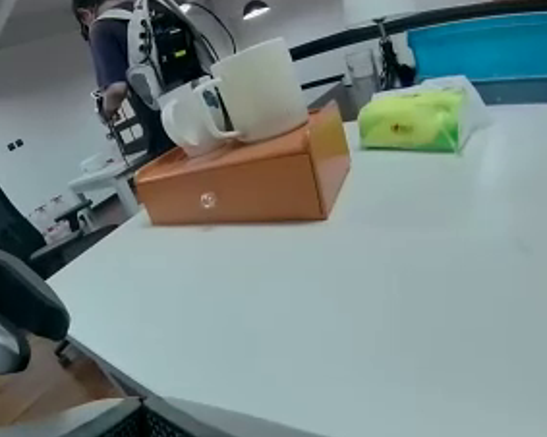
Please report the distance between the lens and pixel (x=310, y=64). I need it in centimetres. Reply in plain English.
The camera depth at pixel (x=310, y=64) is 430.4 centimeters.

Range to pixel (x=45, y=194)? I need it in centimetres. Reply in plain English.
Looking through the camera, pixel (x=45, y=194) is about 316.1 centimeters away.

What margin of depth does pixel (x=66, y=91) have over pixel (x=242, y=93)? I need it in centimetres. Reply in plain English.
Along the optical axis, pixel (x=66, y=91) is offset behind pixel (x=242, y=93) by 313.7 centimeters.

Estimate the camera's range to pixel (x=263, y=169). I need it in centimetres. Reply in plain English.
Pixel (x=263, y=169) lies at roughly 29.7 centimeters from the camera.

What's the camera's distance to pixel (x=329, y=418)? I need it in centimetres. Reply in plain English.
The z-distance from the camera to pixel (x=329, y=418) is 14.0 centimeters.

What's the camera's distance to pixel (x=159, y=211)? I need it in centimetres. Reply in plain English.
Along the camera's viewing axis, pixel (x=159, y=211) is 38.5 centimeters out.

